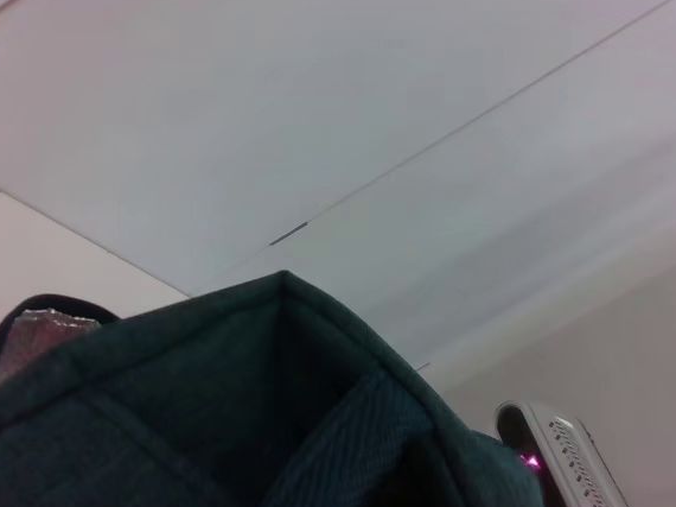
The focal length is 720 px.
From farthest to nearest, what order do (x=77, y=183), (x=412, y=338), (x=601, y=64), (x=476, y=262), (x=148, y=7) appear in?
(x=412, y=338), (x=476, y=262), (x=601, y=64), (x=77, y=183), (x=148, y=7)

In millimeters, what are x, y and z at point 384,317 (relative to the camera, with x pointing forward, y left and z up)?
(1050, -68, -93)

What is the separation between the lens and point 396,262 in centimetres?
89.9

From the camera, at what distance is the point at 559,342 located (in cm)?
166.4

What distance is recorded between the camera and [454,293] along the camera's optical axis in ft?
3.606

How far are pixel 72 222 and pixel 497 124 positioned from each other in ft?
1.338

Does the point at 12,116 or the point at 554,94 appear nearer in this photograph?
the point at 12,116

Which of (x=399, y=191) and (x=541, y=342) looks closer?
(x=399, y=191)

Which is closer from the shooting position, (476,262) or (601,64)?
(601,64)

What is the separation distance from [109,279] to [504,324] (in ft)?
3.081

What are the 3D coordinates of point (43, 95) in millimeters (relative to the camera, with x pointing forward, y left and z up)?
(451, 183, 98)

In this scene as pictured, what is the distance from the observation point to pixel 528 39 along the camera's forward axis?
2.036 feet

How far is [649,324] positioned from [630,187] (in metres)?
0.711

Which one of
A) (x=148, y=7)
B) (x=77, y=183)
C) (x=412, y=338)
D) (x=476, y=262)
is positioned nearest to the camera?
(x=148, y=7)

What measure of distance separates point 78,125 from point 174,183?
0.108 m

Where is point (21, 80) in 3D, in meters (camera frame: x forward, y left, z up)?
(0.434, 0.189, 0.104)

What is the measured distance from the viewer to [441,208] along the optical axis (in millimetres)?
823

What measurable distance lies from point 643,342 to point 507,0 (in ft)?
4.127

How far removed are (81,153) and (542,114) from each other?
457 mm

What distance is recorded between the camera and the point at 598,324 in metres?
1.656

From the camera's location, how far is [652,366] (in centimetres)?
161.5

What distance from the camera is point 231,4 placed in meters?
0.453

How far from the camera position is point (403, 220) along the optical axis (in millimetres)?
808
